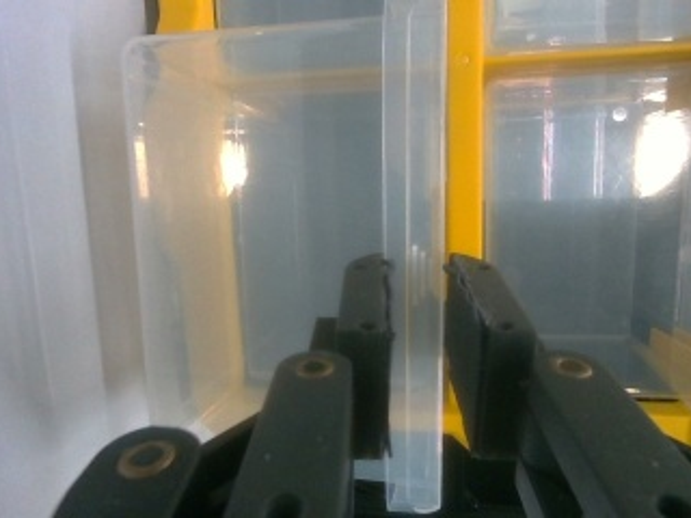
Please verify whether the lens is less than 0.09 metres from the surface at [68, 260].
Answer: nope
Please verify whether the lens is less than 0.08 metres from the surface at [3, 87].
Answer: nope
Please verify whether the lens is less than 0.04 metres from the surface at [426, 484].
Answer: nope
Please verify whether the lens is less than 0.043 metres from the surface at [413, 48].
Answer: nope
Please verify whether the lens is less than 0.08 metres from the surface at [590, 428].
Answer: yep
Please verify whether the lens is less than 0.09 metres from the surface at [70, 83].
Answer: nope
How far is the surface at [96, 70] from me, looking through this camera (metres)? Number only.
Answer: 0.151
